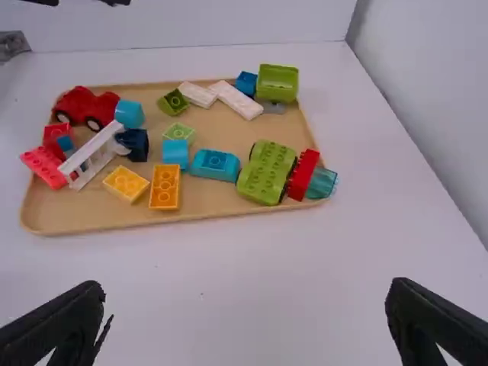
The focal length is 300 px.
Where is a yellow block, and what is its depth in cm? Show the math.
Position in the image: (123, 182)
Opposite edges: (118, 196), (132, 172)
Size in the image = √((132 - 118)² + (196 - 172)²) = 28 px
Actual size ≈ 3.5 cm
Depth = focal length × actual size / size in the image = 300 × 3.5 / 28 = 37.5 cm
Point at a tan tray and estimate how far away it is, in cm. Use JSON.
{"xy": [63, 211], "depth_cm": 35.7}
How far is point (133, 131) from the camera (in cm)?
39.6
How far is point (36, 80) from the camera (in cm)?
50.7
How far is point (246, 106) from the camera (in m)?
0.47
